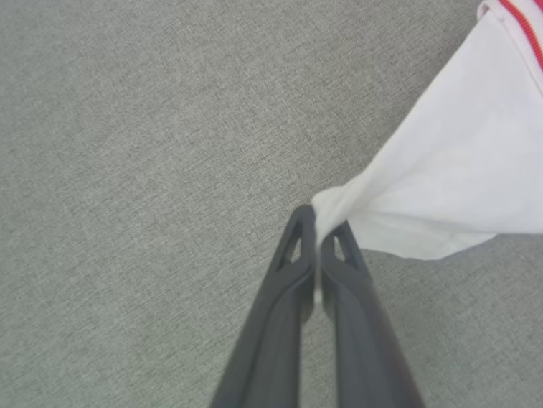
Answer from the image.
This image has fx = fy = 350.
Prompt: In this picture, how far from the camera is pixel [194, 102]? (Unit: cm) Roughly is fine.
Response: 20cm or so.

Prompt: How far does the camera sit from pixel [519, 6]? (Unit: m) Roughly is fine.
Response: 0.13m, roughly.

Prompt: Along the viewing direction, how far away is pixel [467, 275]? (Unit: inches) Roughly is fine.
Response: Looks like 6in.

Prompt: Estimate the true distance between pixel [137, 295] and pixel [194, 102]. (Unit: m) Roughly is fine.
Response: Around 0.10m, point to point.

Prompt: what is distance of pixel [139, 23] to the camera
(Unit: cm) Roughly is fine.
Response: 22cm, roughly.

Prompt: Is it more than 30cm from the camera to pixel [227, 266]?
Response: no

